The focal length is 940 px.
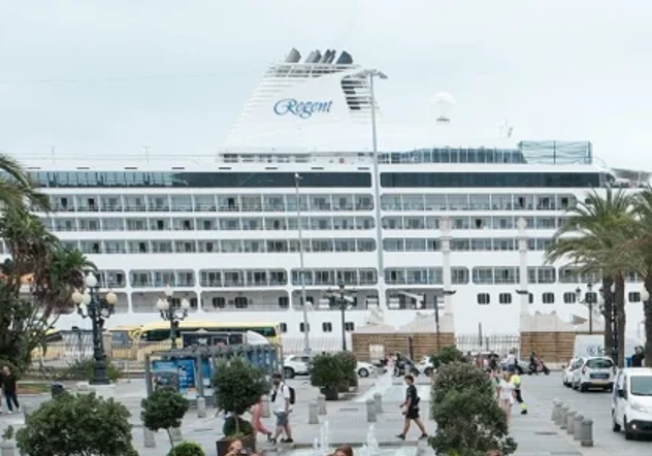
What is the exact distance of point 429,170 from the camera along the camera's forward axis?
7644 cm

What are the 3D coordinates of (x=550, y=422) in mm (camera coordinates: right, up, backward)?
(6201, -5364, -25539)

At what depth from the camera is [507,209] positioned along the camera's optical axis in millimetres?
76274

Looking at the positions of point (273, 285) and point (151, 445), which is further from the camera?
point (273, 285)

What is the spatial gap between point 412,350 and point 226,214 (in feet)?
63.7

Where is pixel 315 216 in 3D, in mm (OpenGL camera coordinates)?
(-848, 905, -75484)

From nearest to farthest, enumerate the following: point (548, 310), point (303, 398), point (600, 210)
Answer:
point (303, 398), point (600, 210), point (548, 310)

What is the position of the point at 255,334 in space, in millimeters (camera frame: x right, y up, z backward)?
(-3704, -5608, -49318)

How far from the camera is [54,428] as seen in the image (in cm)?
1076

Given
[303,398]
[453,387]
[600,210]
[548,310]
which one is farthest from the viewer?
[548,310]

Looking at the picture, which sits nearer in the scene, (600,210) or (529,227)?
(600,210)

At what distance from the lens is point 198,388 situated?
32245 mm

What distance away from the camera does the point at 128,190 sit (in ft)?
248

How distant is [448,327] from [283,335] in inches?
500

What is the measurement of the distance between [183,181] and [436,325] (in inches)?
935

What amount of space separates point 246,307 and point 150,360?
136ft

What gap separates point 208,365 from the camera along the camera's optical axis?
37.1 meters

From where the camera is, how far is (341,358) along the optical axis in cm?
3629

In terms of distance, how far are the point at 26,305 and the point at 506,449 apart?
39556mm

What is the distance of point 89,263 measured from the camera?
56.9 m

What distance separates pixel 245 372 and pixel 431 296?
57735mm

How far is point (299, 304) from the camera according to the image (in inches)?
2947

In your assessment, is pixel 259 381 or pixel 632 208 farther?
pixel 632 208
